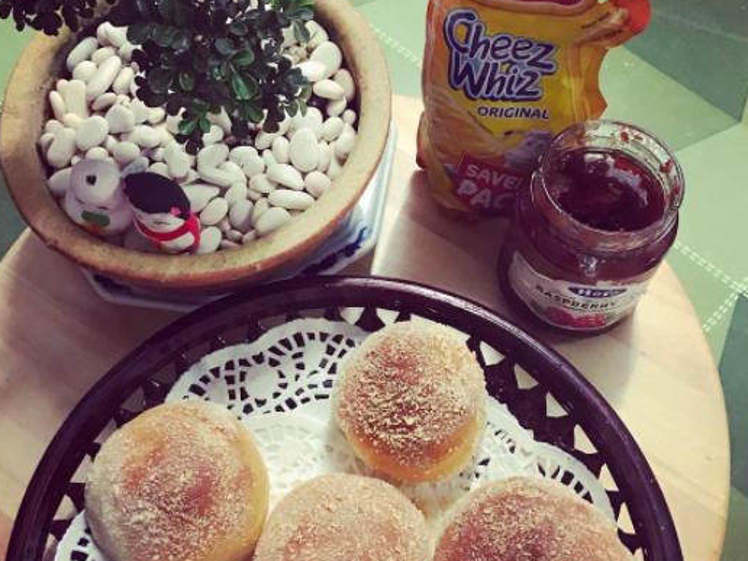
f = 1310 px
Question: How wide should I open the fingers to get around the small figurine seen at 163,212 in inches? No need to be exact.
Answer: 1 inch

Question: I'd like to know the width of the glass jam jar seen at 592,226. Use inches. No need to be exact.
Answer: 3 inches

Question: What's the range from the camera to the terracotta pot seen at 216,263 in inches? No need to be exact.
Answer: 22 inches

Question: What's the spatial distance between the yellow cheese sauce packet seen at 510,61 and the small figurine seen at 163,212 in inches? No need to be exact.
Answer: 6 inches

